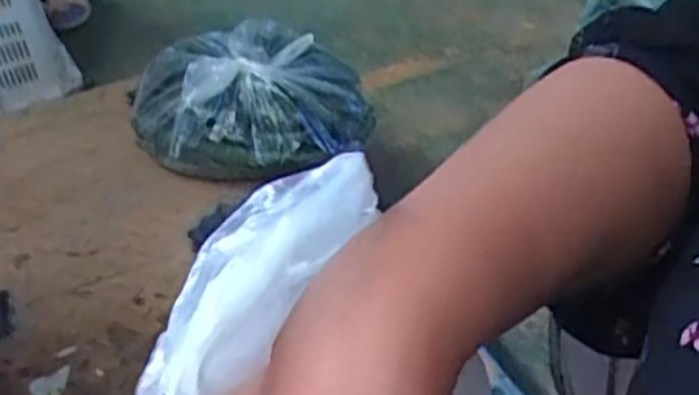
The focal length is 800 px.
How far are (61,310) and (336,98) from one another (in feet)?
1.477

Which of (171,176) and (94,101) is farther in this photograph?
(94,101)

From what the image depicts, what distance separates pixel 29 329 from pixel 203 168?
30.7cm

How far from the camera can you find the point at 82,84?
1.576 meters

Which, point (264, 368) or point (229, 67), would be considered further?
point (229, 67)

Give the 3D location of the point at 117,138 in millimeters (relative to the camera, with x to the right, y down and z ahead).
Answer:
(-342, -87, 1177)

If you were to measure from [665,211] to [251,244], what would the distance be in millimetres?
149

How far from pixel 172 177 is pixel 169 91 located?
128 mm

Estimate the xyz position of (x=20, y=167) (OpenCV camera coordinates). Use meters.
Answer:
(-0.476, -0.043, 1.148)

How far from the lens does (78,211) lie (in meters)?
1.096

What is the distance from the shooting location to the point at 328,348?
0.217m

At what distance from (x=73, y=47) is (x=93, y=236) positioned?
876mm

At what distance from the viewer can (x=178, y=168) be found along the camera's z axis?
1150 millimetres

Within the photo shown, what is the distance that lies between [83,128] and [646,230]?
1074 millimetres

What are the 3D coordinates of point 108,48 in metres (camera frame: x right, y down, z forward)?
(-0.532, -0.328, 1.763)

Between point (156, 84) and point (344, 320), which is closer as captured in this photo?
point (344, 320)

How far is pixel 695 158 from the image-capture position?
0.896 feet

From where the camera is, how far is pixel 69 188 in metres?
1.116

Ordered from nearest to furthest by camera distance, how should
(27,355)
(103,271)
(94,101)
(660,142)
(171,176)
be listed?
(660,142) < (27,355) < (103,271) < (171,176) < (94,101)

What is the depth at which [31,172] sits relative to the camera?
114.0 cm

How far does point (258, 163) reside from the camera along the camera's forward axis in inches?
41.74

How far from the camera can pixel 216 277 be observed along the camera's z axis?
0.731 feet

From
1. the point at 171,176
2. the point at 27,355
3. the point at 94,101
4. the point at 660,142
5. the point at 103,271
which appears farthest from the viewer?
the point at 94,101
